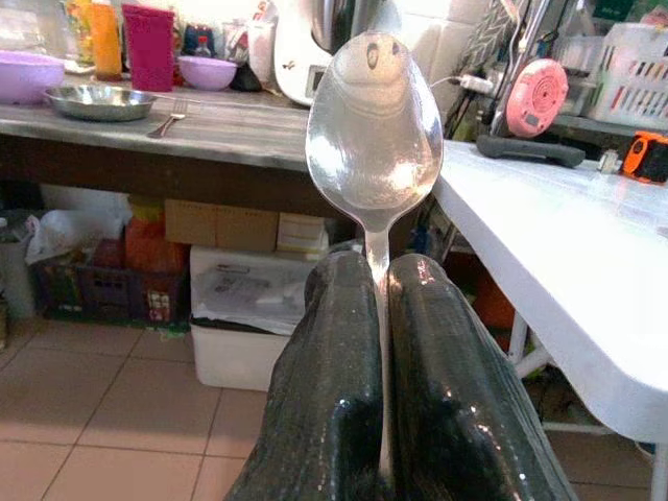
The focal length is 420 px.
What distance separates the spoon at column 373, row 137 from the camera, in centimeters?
12.2
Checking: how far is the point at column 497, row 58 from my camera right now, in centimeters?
100.7
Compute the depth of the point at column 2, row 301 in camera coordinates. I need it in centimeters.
115.4
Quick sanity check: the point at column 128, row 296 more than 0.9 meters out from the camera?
Yes
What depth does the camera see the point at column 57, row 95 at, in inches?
26.2
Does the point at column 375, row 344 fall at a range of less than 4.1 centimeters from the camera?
No
